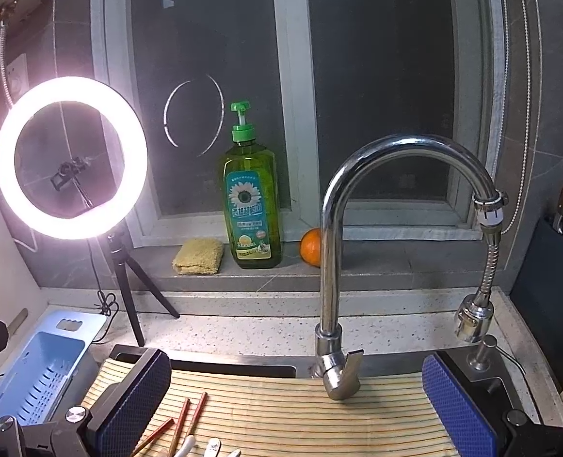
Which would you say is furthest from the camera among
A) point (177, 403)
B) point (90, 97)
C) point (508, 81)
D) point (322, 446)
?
point (508, 81)

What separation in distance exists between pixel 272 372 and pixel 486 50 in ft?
2.318

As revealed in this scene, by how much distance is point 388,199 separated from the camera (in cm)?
60.8

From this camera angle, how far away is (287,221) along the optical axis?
601 millimetres

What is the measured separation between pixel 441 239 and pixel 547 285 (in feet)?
0.814

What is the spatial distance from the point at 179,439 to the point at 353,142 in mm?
564

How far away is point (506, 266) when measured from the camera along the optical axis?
44.7 cm

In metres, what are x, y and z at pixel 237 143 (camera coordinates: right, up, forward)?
(-0.069, 0.135, 0.458)

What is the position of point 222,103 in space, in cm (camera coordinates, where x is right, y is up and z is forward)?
(-11.2, 23.9, 52.8)

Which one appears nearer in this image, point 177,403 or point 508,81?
point 177,403

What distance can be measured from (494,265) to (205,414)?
39.6cm

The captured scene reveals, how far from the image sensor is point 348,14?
16.73 inches

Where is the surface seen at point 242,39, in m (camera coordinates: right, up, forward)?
(-0.074, 0.350, 0.468)

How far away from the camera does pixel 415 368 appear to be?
39.3cm

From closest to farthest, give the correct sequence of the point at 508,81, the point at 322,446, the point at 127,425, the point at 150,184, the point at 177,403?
the point at 127,425
the point at 322,446
the point at 177,403
the point at 508,81
the point at 150,184

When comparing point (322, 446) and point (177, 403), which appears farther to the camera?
point (177, 403)

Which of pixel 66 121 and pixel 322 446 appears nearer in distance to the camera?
pixel 322 446

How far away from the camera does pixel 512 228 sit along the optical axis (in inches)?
16.70

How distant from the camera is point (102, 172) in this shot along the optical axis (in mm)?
509

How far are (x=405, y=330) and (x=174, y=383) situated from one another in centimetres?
39.0

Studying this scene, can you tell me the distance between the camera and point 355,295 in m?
0.502

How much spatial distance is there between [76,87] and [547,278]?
76.9 centimetres

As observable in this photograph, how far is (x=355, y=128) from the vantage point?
532mm
